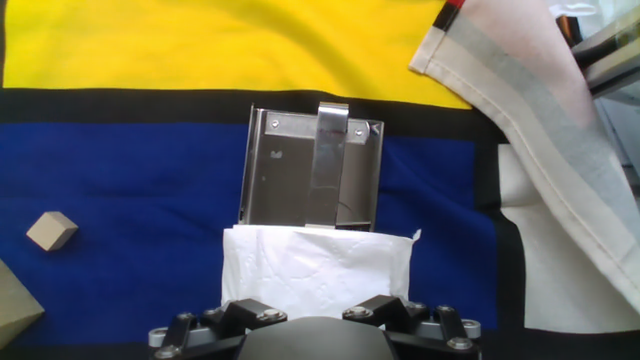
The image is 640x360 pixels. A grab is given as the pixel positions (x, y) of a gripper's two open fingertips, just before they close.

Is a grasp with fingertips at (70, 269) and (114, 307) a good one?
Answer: No

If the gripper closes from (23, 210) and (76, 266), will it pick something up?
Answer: Yes

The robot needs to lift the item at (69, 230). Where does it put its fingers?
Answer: [[34, 213], [80, 248]]

